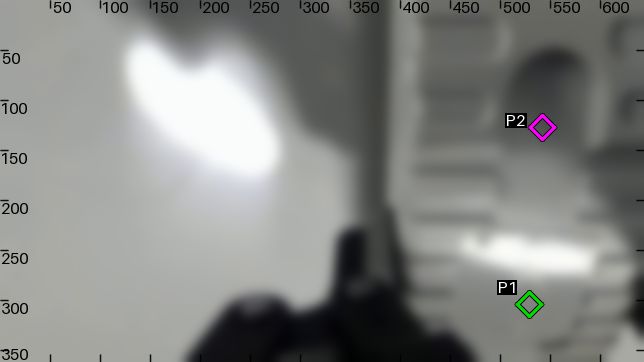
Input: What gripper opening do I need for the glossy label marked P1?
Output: 2.9 cm or so.
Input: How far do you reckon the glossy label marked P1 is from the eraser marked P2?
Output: Somewhere around 4.2 cm.
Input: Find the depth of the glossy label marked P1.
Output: Around 15.5 cm.
